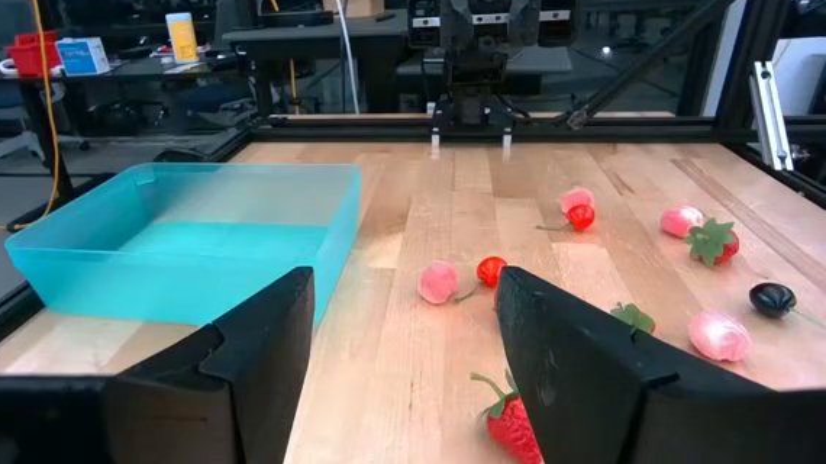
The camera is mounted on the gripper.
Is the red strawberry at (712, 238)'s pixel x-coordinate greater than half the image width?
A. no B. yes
B.

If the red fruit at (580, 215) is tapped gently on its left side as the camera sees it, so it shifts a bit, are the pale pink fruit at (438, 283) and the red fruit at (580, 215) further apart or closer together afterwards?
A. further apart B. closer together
A.

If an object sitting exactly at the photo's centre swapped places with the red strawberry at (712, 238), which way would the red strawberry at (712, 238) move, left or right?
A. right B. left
B.

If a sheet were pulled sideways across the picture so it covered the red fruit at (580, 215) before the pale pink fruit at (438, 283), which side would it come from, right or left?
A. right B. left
A.

